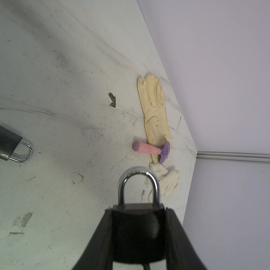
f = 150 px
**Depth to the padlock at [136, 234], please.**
around 9.0 cm

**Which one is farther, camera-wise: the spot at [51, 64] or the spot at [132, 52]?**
the spot at [132, 52]

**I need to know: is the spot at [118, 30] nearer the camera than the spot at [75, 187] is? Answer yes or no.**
no

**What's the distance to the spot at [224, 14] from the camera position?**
around 38.3 cm

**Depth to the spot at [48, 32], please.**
around 24.4 cm

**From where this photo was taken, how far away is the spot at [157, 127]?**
around 48.0 cm

